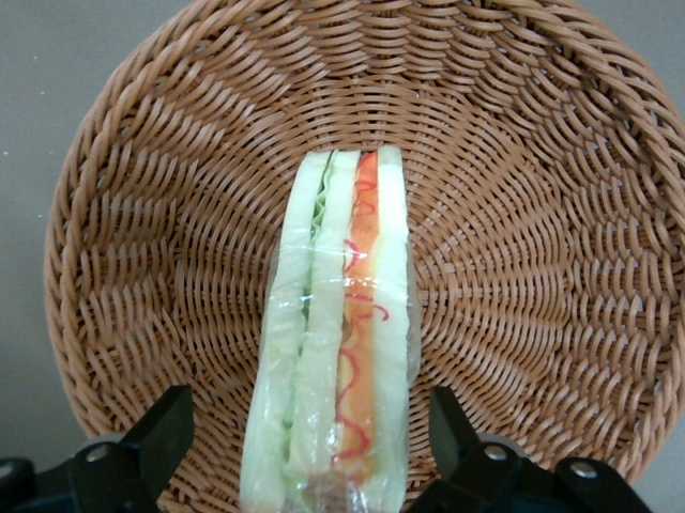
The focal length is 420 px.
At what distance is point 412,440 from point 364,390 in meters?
0.126

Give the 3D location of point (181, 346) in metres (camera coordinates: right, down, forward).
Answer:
(-0.091, 0.047, 0.229)

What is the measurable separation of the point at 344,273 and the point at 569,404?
0.153m

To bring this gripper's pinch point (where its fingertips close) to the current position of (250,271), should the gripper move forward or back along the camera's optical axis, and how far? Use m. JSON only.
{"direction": "forward", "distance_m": 0.058}

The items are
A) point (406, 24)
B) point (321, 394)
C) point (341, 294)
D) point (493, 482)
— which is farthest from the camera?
point (406, 24)

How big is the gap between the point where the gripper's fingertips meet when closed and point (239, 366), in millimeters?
82

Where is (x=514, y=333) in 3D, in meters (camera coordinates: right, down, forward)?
(0.093, 0.040, 0.227)

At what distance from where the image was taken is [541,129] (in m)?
0.202

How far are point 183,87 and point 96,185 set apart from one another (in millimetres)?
58

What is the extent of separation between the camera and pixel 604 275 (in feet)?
0.683

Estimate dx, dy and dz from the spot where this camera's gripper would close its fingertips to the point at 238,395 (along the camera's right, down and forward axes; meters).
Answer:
(-0.048, 0.023, 0.069)

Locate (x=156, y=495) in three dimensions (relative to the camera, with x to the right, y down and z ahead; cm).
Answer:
(-5.5, 6.8, 12.0)

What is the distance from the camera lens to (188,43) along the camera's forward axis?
166 millimetres

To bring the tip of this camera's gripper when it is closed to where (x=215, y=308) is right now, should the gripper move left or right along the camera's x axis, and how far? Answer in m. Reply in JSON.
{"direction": "left", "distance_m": 0.058}

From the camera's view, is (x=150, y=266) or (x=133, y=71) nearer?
(x=133, y=71)

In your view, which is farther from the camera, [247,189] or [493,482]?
[247,189]

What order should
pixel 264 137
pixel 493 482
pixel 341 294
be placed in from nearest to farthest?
pixel 493 482 → pixel 341 294 → pixel 264 137

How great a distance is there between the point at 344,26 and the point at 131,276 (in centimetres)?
15.6

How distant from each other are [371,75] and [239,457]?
21.4 cm

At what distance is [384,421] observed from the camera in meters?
0.127

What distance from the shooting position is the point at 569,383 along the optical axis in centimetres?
22.1

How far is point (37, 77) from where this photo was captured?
0.720 feet

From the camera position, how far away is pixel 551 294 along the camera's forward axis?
0.223 meters

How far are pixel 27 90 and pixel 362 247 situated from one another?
20.5 centimetres

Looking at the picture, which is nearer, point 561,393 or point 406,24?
point 406,24

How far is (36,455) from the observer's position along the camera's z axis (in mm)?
254

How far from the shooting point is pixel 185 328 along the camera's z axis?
0.230m
